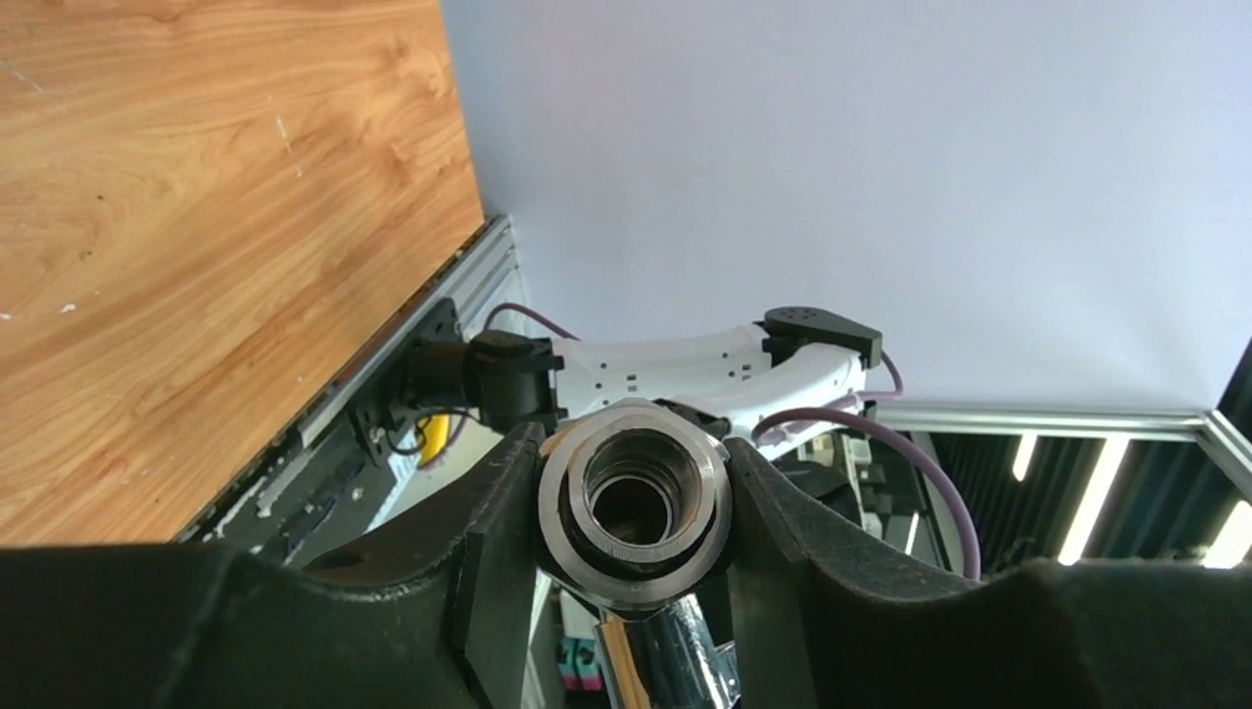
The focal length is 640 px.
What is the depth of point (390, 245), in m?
0.571
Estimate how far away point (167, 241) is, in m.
0.348
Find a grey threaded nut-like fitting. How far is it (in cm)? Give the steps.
Location: (569, 511)
Edge pixels: (634, 401), (634, 612)
Size in the image = 612 - 401 = 211 px
Real size ≈ 4.0 cm
Depth = focal length * real size / size in the image = 640 * 4.0 / 211 = 12.1 cm
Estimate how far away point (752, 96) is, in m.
0.712
